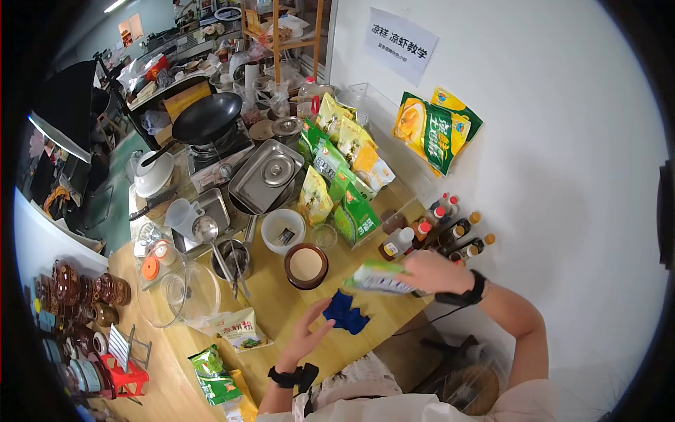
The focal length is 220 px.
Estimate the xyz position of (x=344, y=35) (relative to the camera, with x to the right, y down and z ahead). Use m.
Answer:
(-0.005, -0.790, 0.706)

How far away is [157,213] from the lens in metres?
0.674

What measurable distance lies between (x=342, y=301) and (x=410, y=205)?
0.489 m

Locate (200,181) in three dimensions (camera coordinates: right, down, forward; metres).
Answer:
(-0.581, -0.135, 0.716)

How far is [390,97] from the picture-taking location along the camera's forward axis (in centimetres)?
73.4

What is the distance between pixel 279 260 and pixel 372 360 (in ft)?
1.528

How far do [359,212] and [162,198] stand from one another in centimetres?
79.9

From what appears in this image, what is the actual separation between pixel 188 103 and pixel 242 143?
5.474 ft

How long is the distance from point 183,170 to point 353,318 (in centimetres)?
99.9

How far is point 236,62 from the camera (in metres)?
1.057

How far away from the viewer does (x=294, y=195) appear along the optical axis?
0.797 m

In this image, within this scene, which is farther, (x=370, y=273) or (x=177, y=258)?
(x=177, y=258)

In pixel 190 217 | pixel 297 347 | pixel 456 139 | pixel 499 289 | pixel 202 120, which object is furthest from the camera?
pixel 202 120

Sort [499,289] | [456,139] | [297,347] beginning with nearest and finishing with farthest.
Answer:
[499,289], [297,347], [456,139]

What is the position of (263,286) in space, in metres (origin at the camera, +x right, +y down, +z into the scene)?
(-0.282, 0.245, 0.679)

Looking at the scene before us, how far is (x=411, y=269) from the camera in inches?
13.47

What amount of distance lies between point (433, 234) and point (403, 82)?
0.564 metres

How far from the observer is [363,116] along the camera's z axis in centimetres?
67.6

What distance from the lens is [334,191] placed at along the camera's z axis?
0.724 meters

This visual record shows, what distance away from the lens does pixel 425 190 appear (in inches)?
33.60

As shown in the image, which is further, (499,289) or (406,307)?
(406,307)

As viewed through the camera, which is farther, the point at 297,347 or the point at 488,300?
the point at 297,347

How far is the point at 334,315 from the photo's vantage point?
652mm
